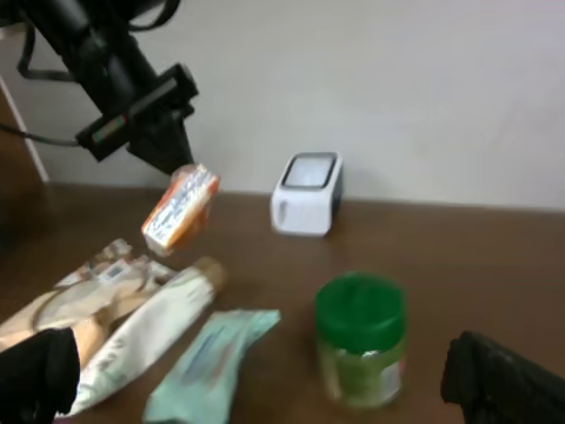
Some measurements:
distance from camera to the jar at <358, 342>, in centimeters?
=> It's 26.9 cm away.
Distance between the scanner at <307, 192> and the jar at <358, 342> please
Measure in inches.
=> Looks like 12.2 in.
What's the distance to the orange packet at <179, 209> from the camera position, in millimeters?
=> 298 mm.
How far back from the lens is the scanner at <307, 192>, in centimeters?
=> Looks like 55.6 cm.
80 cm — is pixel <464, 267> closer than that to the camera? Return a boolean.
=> True
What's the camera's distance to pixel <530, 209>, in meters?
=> Pixel <530, 209> sits about 0.563 m away.
